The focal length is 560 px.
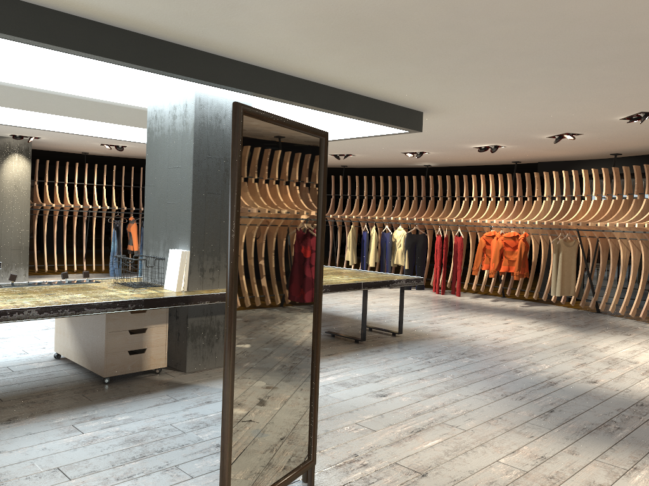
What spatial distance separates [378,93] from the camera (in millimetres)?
5911

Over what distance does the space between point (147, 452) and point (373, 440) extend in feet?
4.62

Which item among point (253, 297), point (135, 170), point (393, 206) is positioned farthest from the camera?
point (393, 206)

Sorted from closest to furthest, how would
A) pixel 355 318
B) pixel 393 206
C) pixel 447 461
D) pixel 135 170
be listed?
pixel 447 461
pixel 355 318
pixel 135 170
pixel 393 206

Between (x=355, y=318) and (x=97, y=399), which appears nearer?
(x=97, y=399)

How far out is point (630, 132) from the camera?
764 centimetres

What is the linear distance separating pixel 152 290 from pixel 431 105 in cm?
364

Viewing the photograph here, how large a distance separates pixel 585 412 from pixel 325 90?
3693 mm

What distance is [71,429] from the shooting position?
3.65 metres

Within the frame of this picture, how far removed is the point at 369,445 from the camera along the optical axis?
357 cm

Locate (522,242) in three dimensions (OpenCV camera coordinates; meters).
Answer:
(3.55, 0.17, 10.08)

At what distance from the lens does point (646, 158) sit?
32.8ft

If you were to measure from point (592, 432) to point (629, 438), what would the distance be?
23cm

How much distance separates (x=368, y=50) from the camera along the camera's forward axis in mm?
4422

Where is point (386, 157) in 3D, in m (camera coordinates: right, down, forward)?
(1.29, -1.57, 11.58)

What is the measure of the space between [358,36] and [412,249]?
8257mm

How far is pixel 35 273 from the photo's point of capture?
12.7 metres

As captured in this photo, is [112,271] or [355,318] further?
[112,271]

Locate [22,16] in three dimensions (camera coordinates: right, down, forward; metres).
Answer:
(-1.96, -1.41, 3.65)

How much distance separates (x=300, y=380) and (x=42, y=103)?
17.2 feet

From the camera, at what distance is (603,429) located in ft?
13.2

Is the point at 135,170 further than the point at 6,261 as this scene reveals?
Yes

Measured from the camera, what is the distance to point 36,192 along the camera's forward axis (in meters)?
12.1
